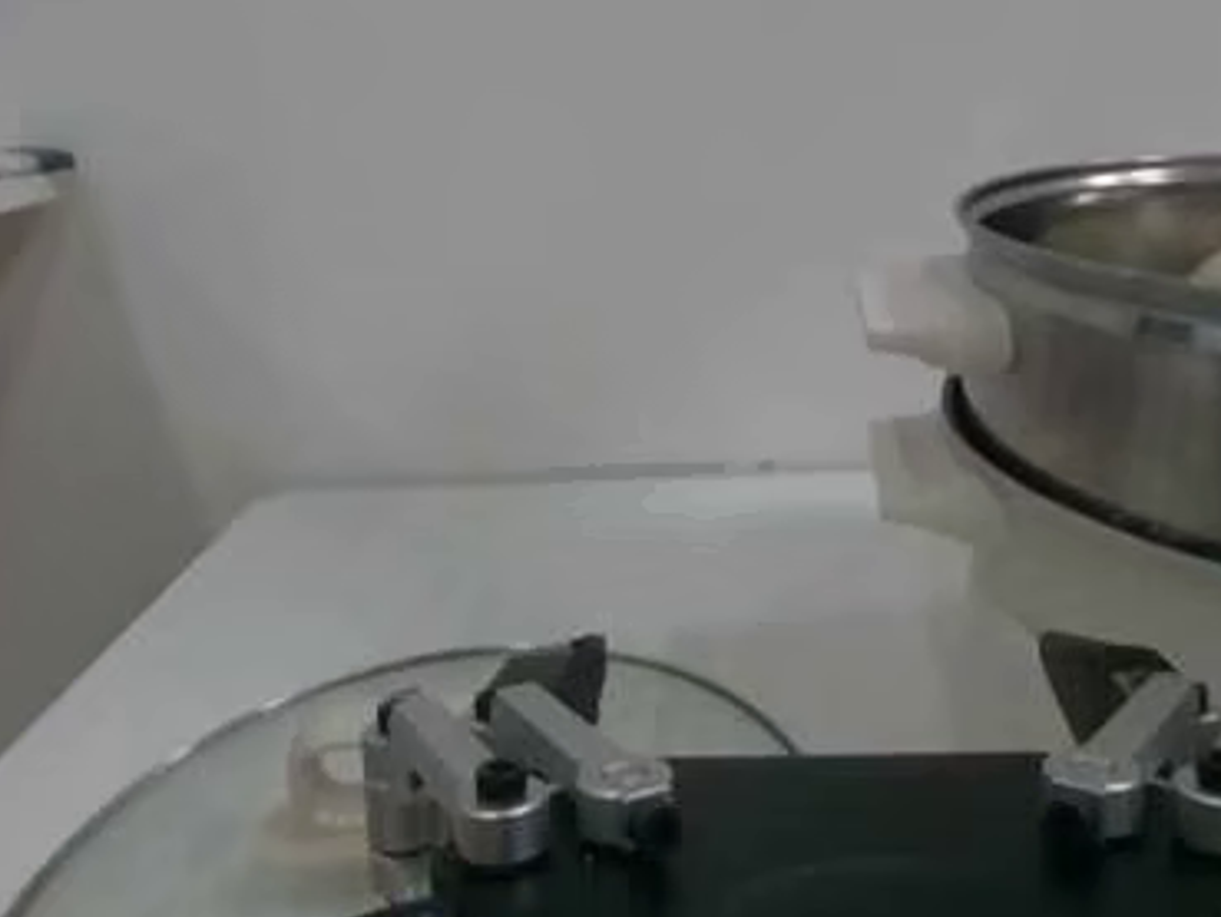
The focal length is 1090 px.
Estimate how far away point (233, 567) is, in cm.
61.0
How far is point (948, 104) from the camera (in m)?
0.645
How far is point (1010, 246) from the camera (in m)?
0.321
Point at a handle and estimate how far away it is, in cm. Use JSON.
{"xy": [934, 322], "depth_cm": 34.1}
